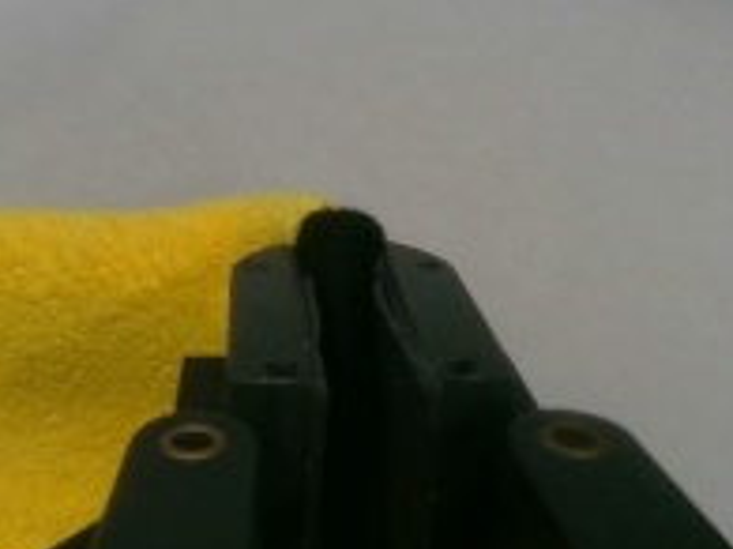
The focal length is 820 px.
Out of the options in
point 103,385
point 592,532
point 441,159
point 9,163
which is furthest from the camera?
point 441,159

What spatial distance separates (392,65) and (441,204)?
0.039 metres

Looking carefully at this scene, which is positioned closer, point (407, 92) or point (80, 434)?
point (80, 434)

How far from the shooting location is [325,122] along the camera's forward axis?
187 millimetres

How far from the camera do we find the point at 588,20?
0.218 m

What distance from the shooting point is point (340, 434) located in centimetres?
9.1

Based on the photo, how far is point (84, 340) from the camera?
4.50 inches

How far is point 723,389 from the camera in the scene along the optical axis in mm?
177

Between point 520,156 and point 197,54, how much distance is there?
0.079 metres

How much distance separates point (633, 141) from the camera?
202mm

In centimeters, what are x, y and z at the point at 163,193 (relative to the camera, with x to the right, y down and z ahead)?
(-4.3, -1.7, 17.0)

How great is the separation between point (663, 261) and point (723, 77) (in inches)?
2.37

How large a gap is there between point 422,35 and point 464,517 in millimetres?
154

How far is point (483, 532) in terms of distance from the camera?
0.241ft

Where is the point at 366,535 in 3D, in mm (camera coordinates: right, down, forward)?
(0, 28, 90)

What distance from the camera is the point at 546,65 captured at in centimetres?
20.8

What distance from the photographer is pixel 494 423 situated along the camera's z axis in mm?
73

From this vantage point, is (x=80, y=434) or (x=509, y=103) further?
(x=509, y=103)

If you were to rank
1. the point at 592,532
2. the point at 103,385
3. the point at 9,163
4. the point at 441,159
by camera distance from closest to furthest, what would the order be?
the point at 592,532, the point at 103,385, the point at 9,163, the point at 441,159

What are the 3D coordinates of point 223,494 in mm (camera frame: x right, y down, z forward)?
(-11, 16, 60)

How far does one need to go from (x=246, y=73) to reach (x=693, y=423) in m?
0.121

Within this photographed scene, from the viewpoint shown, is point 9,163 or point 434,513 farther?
point 9,163
